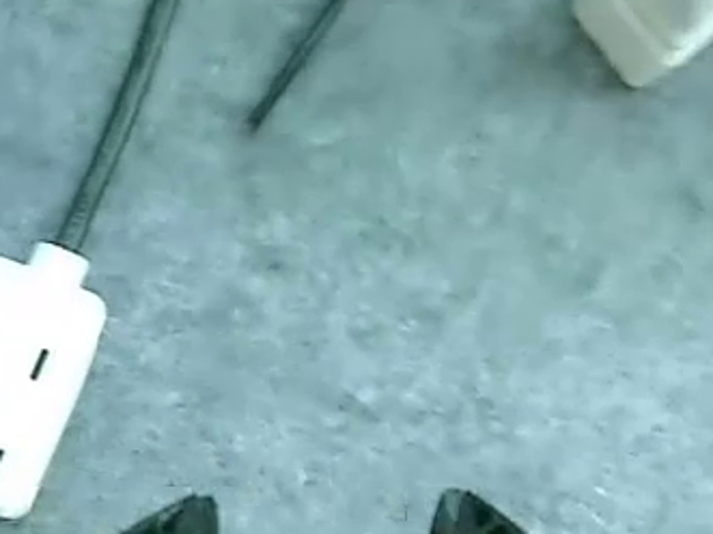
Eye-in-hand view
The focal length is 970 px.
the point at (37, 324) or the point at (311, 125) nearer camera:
The point at (37, 324)
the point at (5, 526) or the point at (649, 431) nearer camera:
The point at (5, 526)
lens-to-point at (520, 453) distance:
23.2 cm
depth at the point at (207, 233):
22.1 cm
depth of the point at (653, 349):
24.2 cm
